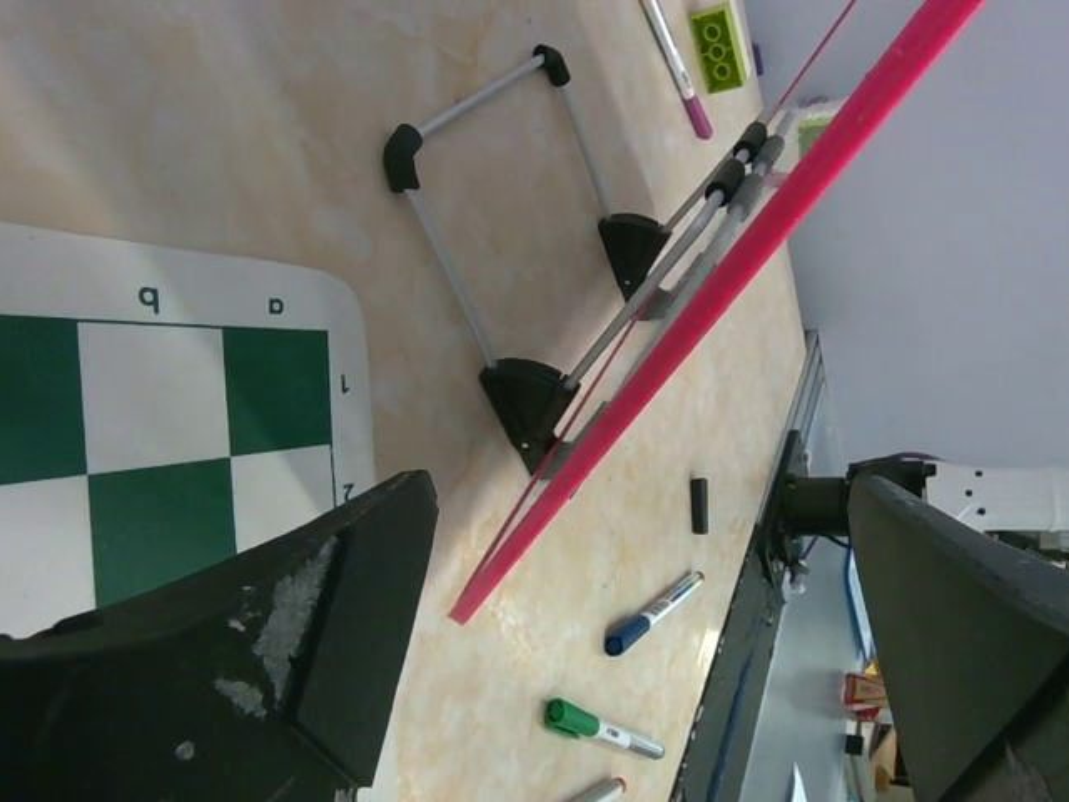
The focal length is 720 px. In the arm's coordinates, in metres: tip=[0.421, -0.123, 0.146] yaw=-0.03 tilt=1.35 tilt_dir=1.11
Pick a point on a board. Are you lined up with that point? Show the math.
Board: pixel (144, 430)
Going straight down, the gripper lands at: (241, 511)
Gap right in the image ≈ -0.031 m
Gap up in the image ≈ 0.019 m
Image right, in the arm's axes = (cos(yaw), sin(yaw)) = (cos(-0.03), sin(-0.03)) = (1.000, -0.030)
Image up, in the arm's axes = (-sin(yaw), cos(yaw)) = (0.030, 1.000)
Move = gap right * image right + gap up * image up = -0.031 * (1.000, -0.030) + 0.019 * (0.030, 1.000) = (-0.030, 0.020) m
New position = tip + move = (0.421, -0.123) + (-0.030, 0.020) = (0.391, -0.103) m
Distance to move = sqrt((-0.030)^2 + 0.020^2) = 0.036 m
Lined up (within 0.02 m)? 0.036 >= 0.02, so no
